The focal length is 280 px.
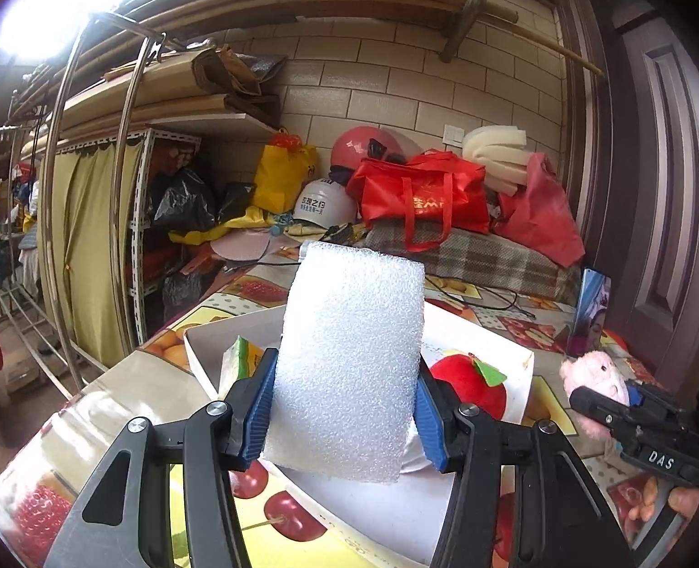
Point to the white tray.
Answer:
(199,355)

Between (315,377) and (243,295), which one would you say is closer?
(315,377)

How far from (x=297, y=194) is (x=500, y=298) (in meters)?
0.686

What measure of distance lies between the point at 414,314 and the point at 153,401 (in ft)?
0.686

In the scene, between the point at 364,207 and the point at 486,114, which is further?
the point at 486,114

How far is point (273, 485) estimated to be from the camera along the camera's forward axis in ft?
0.450

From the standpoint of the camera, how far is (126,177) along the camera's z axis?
25.71 inches

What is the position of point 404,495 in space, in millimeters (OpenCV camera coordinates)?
(37, 139, 143)

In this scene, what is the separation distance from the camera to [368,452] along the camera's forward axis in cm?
8.6

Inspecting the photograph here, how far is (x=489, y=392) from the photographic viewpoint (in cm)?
16.8

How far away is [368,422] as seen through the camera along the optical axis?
0.089 metres

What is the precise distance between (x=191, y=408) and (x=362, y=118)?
111.1cm

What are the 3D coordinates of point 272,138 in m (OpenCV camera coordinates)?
(-0.238, -0.458, 0.770)

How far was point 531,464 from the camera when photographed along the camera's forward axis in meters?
0.052

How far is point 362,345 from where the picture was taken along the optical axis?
0.094 meters

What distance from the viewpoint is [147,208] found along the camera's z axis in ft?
2.388

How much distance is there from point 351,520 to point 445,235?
2.224 ft

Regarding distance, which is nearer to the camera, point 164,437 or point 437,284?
point 164,437
